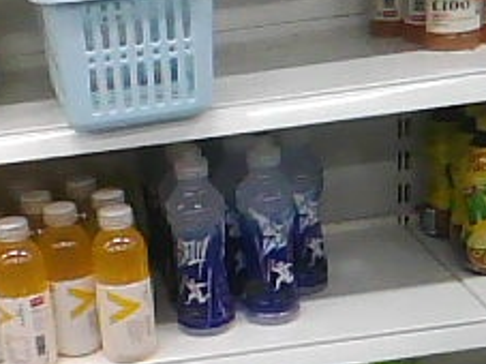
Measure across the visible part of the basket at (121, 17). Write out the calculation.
Actual size ≈ 17.0 cm
Opposite edges: (43, 30), (212, 3)
Apparent size = √((212 - 43)² + (30 - 3)²) = 171 px
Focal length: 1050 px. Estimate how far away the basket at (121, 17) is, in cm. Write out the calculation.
Depth = focal length × actual size / apparent size = 1050 × 17.0 / 171 = 104.4 cm
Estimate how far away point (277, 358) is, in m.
1.253
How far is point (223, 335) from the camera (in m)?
1.296
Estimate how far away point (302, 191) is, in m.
1.325
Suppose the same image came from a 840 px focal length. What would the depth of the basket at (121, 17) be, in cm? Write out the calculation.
Depth = focal length × actual size / apparent size = 840 × 17.0 / 171 = 83.5 cm
